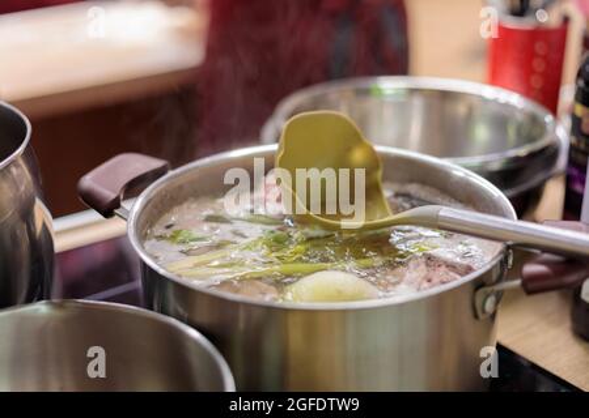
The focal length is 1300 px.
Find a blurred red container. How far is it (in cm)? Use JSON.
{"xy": [529, 59], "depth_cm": 123.2}
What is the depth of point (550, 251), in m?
0.774
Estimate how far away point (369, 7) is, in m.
1.527
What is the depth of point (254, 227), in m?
0.908
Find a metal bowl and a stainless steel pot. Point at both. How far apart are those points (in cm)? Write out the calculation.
Metal bowl: at (445, 127), depth ≈ 123.0 cm
Stainless steel pot: at (320, 329), depth ≈ 74.2 cm
Gap in the image plane ≈ 19.4 cm
Depth gap = 123.0 - 74.2 = 48.8 cm
Straight-line distance = √(gap in the image plane² + depth gap²) = √(19.4² + 48.8²) = 52.5 cm
